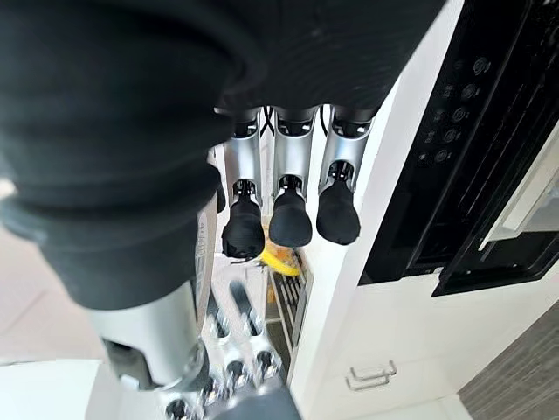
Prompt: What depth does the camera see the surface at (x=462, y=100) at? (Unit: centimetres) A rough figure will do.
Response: I'd say 30 centimetres.

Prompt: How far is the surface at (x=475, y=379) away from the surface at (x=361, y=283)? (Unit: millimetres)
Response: approx 978 millimetres

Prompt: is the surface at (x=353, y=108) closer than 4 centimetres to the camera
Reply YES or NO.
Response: NO

